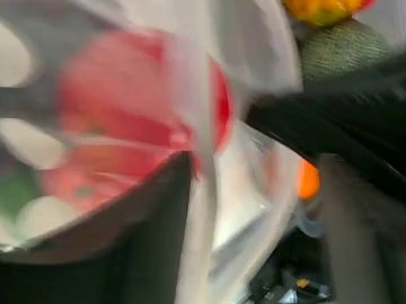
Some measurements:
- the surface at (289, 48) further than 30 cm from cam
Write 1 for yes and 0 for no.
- 0
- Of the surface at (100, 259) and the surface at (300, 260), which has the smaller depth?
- The surface at (100, 259)
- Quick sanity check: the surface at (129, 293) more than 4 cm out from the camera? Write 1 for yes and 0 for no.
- 1
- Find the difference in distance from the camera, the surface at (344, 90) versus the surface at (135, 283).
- Approx. 8.9 cm
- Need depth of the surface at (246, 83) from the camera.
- Approx. 21.0 cm
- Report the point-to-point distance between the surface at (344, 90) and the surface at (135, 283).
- Approx. 12.3 cm
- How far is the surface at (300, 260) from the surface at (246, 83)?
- Approx. 41.0 cm
